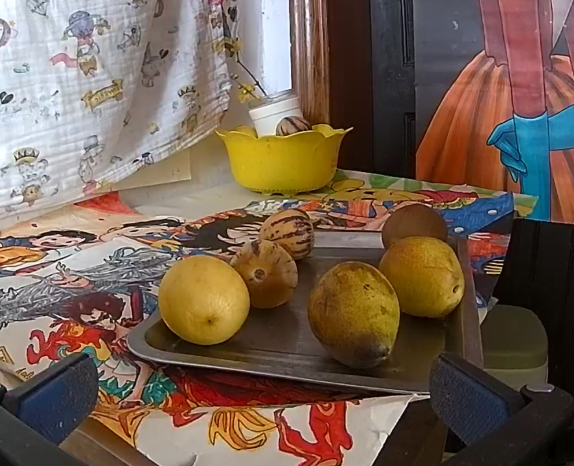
How far away from the viewer does the spot at [389, 112] sit? Tell me briefly. Answer: Looks like 1.073 meters.
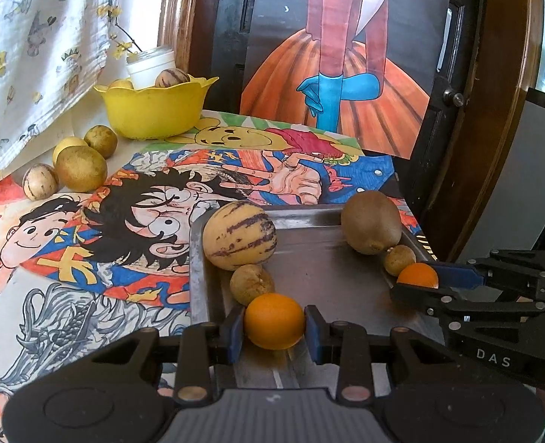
How far away from the viewer does the spot at [228, 16] sit? Tell me briefly. Answer: Looks like 0.612 meters.
